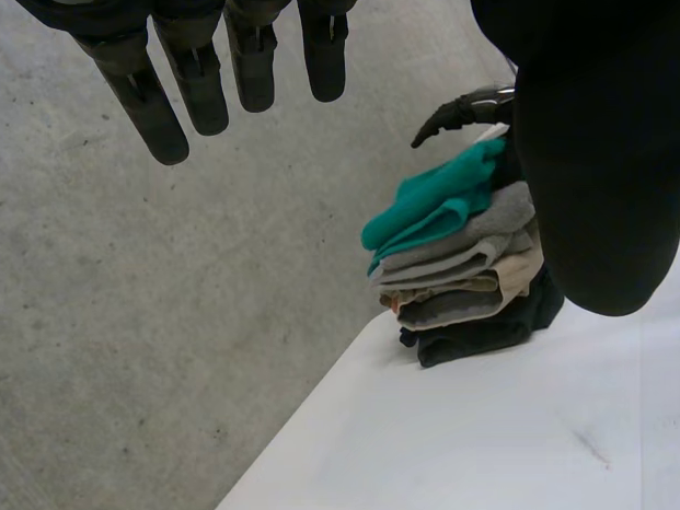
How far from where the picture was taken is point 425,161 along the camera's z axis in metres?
1.389

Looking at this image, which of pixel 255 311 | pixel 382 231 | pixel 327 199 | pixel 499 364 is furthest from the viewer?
pixel 327 199

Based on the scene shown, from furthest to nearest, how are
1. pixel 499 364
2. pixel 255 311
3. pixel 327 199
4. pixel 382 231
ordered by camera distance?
pixel 327 199
pixel 255 311
pixel 382 231
pixel 499 364

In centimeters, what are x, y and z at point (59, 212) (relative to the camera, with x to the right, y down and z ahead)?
(-40.2, -6.1, 60.9)

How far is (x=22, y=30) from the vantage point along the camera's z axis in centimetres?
65.8

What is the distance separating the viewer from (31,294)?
21.79 inches

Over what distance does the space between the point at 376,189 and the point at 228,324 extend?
23.17 inches

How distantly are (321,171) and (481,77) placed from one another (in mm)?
1403

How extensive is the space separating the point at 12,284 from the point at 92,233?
0.405 feet

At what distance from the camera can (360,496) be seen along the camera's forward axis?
0.451m

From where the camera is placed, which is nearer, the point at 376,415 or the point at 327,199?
the point at 376,415

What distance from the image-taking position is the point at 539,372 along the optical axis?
0.464 meters

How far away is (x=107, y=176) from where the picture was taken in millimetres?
674

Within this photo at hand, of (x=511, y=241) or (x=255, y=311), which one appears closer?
(x=511, y=241)

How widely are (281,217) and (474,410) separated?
56.4 centimetres

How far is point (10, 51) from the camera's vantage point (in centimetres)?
63.6

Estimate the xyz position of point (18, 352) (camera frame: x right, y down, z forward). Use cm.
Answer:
(-39.9, 12.1, 52.5)

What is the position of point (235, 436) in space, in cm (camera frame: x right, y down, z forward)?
(-16.5, 28.8, 67.7)

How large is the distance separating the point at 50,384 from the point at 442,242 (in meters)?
0.531

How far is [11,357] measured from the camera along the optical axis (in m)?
0.519

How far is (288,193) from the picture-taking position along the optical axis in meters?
0.932

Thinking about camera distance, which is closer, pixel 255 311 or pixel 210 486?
pixel 210 486

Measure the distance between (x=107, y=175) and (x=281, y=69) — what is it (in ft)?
1.809
